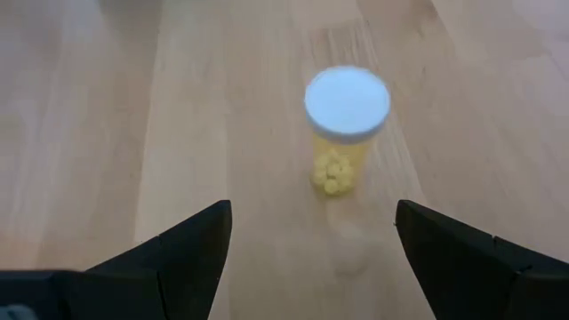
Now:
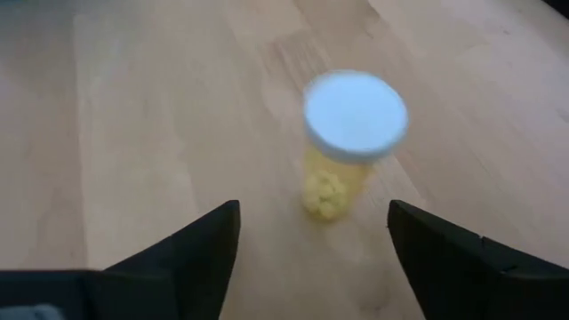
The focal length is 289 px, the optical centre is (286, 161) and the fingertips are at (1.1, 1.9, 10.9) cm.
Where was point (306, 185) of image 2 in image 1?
[317, 162]
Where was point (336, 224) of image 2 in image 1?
[338, 199]
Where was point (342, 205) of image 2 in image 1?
[346, 183]
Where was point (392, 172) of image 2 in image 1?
[401, 163]
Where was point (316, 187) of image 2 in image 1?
[326, 165]
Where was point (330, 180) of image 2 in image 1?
[338, 161]
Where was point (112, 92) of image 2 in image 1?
[182, 57]
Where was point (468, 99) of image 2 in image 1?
[504, 108]
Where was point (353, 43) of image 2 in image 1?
[402, 39]
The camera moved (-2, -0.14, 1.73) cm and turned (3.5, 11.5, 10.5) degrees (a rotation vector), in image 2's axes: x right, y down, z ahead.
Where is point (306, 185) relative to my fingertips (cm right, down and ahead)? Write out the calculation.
Match in image 1: (317, 162)
Lens distortion: small
With the camera's turn undone = (317, 162) rotated by (-3.5, -11.5, -10.5) degrees = (260, 179)
Shift in x = 260 - 306 = -46 px
Pixels from centre = 260 - 286 = -26 px
Depth = (focal length * move right - pixels from centre * move ahead) / shift = (289 * (-2) - (-26) * 1.73) / (-46) = (-578 - (-44.98)) / (-46) = -533.02 / (-46) = 11.6 cm
Right of the camera = (x - centre x) * depth / focal length = (306 - 286) * 11.6 / 289 = 0.8 cm
Down from the camera = (y - centre y) * depth / focal length = (185 - 161) * 11.6 / 289 = 1.0 cm
Offset = (right, down, depth) - fingertips = (0.8, 1.0, 11.6) - (1.1, 1.9, 10.9) = (-0.3, -0.9, 0.7) cm
Between the fingers? maybe
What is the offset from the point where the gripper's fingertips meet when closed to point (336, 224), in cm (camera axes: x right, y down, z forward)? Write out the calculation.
Match in image 1: (338, 199)
Lens distortion: small
With the camera's turn undone = (338, 199) rotated by (-3.5, -11.5, -10.5) degrees = (288, 211)
Shift in x = 288 - 336 = -48 px
Pixels from centre = 288 - 286 = 2 px
Depth = (focal length * move right - pixels from centre * move ahead) / shift = (289 * (-2) - 2 * 1.73) / (-48) = (-578 - 3.46) / (-48) = -581.46 / (-48) = 12.1 cm
Right of the camera = (x - centre x) * depth / focal length = (336 - 286) * 12.1 / 289 = 2.1 cm
Down from the camera = (y - centre y) * depth / focal length = (224 - 161) * 12.1 / 289 = 2.6 cm
Offset = (right, down, depth) - fingertips = (2.1, 2.6, 12.1) - (1.1, 1.9, 10.9) = (1.0, 0.7, 1.2) cm
Between the fingers? maybe
